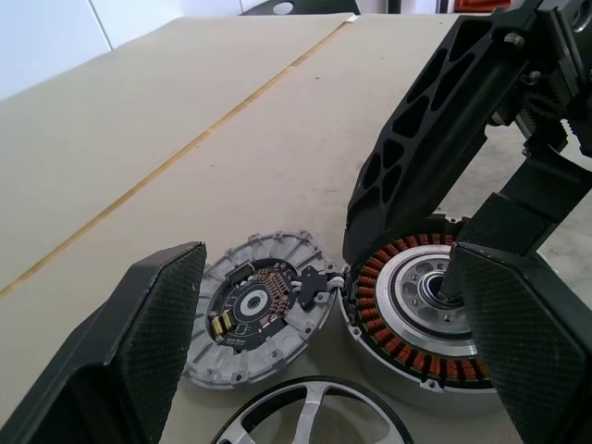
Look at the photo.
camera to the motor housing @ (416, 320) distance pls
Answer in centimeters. 14.9 centimeters
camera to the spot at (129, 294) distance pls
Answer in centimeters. 6.8 centimeters
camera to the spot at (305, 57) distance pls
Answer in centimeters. 47.1 centimeters
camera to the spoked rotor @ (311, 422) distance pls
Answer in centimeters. 12.8 centimeters
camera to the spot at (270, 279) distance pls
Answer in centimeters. 18.0 centimeters
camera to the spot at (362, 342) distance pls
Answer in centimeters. 14.8 centimeters
